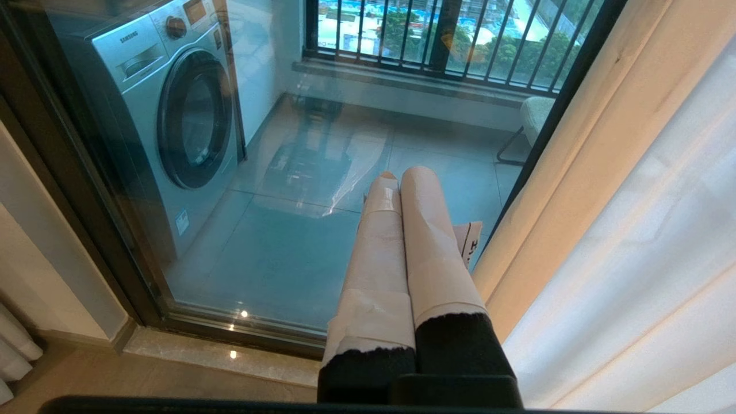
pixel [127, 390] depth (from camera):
1098 mm.
